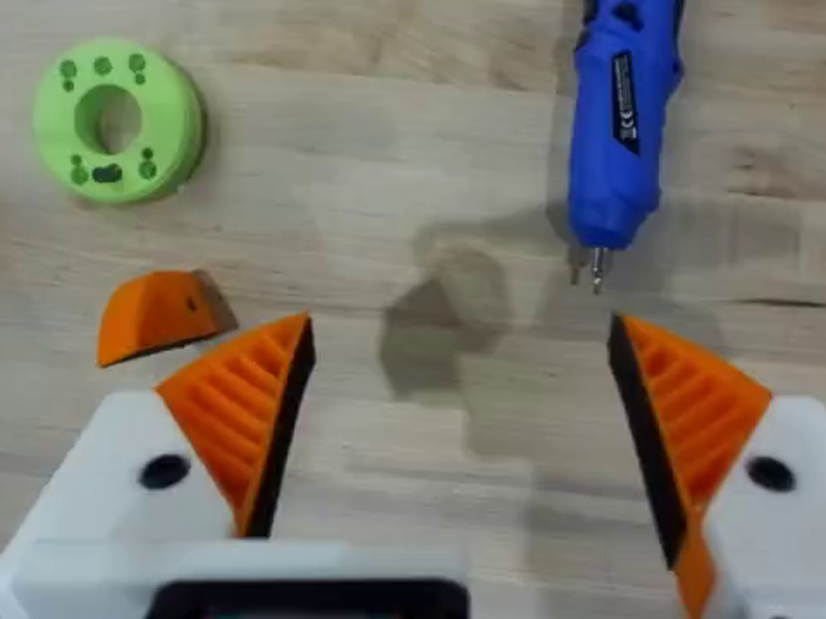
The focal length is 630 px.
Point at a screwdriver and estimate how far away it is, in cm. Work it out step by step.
Pixel: (627, 50)
Edges: (572, 143), (660, 148)
Span in the image = sqrt((660 - 572)^2 + (148 - 143)^2) = 88 px
Physical span: about 4.4 cm
Distance = focal length * physical span / span in the image = 630 * 4.4 / 88 = 31.5 cm
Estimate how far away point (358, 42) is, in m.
0.358
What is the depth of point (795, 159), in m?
0.355
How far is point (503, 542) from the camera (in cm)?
37.4
